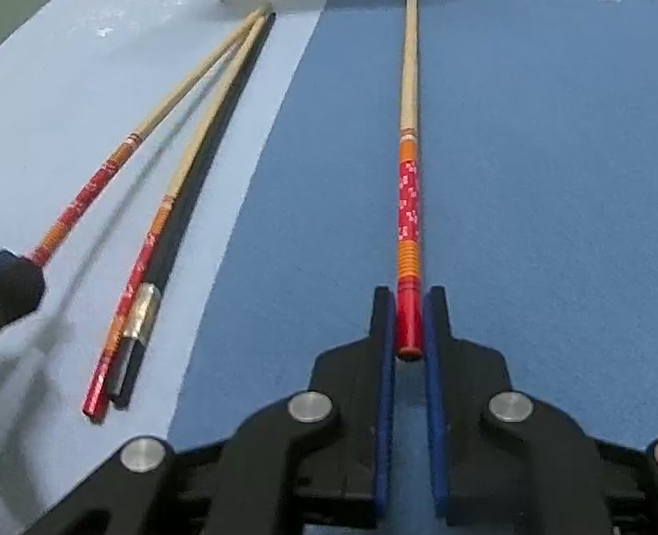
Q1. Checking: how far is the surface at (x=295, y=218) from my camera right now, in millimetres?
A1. About 184 mm

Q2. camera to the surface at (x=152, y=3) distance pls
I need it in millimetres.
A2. About 354 mm

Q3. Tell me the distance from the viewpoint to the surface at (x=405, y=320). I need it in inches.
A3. About 5.0 in

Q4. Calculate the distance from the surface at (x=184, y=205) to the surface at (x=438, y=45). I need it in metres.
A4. About 0.141 m

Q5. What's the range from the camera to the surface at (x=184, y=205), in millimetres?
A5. About 198 mm

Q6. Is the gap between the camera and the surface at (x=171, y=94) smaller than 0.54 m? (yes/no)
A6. Yes

